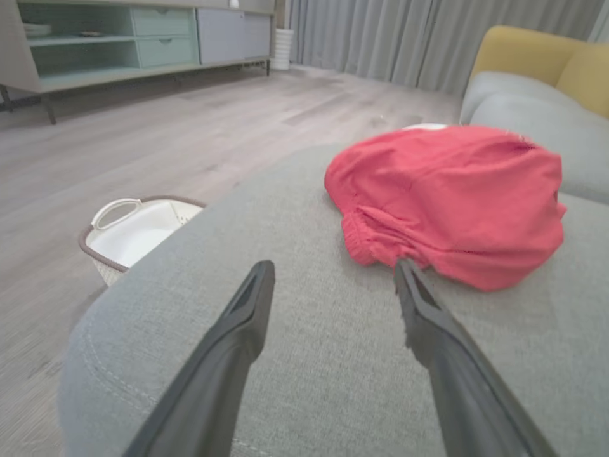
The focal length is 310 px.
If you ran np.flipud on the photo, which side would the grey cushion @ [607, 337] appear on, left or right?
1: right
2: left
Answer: 1
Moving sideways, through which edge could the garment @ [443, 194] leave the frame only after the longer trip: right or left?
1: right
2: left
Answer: 2
